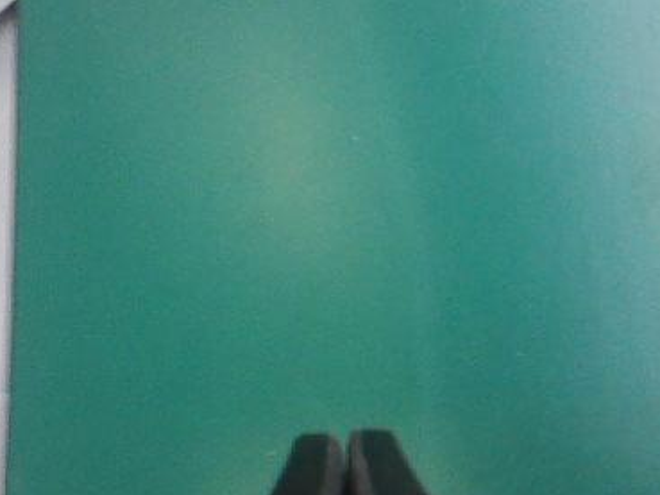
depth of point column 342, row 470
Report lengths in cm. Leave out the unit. 10.4
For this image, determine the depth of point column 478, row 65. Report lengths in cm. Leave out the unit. 36.5
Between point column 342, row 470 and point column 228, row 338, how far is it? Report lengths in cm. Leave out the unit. 27.5
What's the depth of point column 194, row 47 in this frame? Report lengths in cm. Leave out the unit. 43.2
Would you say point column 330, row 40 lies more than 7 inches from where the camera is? Yes
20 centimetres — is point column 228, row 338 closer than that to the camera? No
